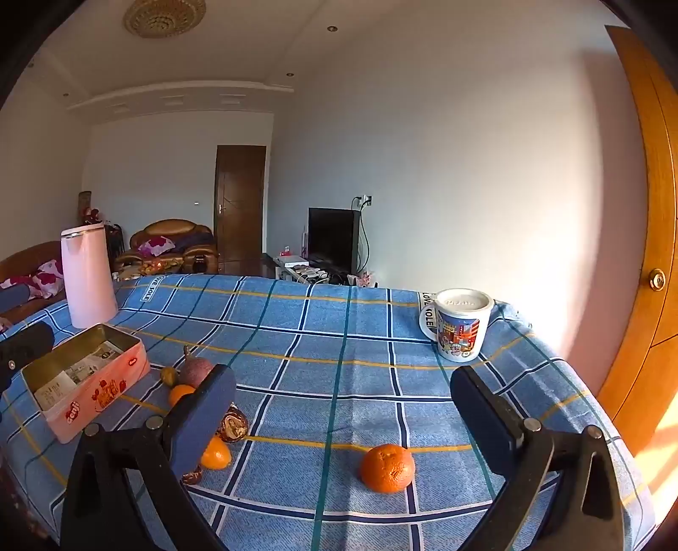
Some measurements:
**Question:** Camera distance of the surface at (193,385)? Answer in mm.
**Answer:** Close to 249 millimetres.

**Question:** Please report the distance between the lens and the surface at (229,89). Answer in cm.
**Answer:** The surface at (229,89) sits about 262.1 centimetres away.

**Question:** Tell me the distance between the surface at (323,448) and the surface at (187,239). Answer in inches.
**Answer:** Somewhere around 151.0 inches.

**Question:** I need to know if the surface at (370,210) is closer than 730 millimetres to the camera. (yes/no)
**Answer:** No

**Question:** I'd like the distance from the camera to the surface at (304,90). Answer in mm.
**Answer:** Close to 2569 millimetres.

